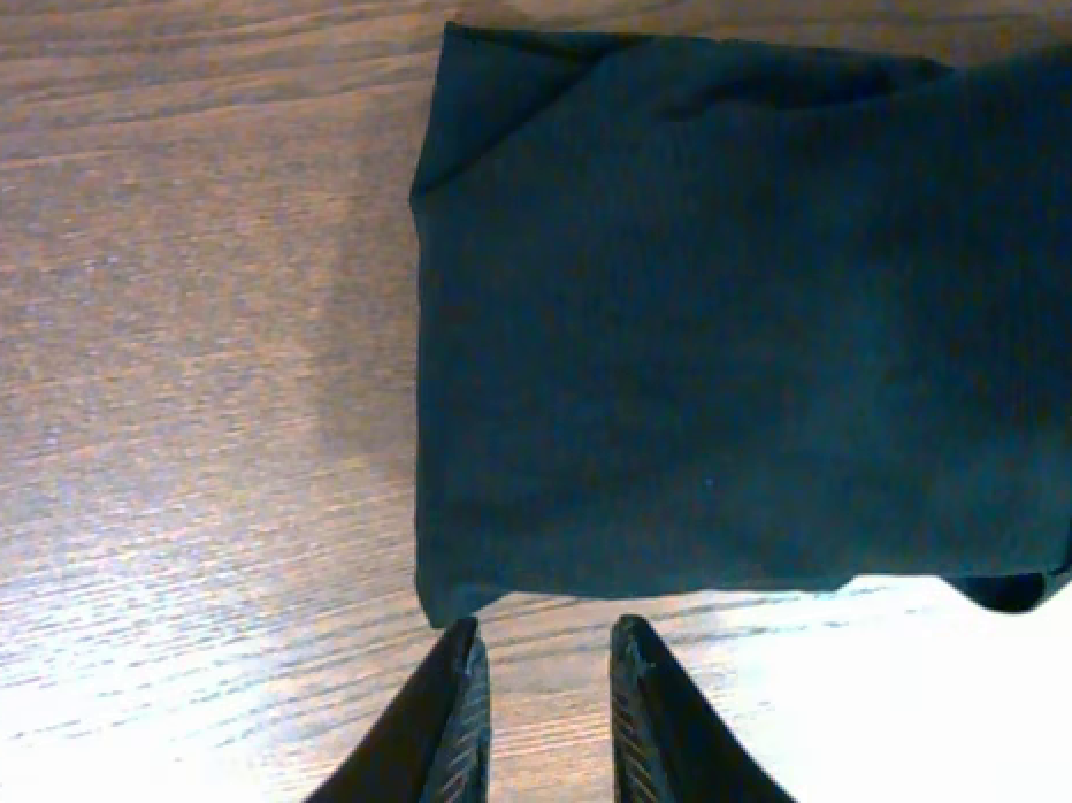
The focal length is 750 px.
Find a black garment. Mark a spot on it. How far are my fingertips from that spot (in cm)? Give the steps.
Where the fingertips would meet: pixel (548, 654), depth ≈ 9.5 cm
Black garment: pixel (833, 284), depth ≈ 16.3 cm
Forward = object depth - fingertip depth = 16.3 - 9.5 = 6.8 cm
Right of the fingertips ≈ 6.2 cm
Down from the fingertips ≈ -5.7 cm
Total distance = √(forward² + right² + down²) = √(6.8² + 6.2² + (-5.7)²) = 10.8 cm
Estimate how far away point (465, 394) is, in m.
0.164
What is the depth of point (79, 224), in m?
0.181
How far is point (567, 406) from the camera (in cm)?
16.2
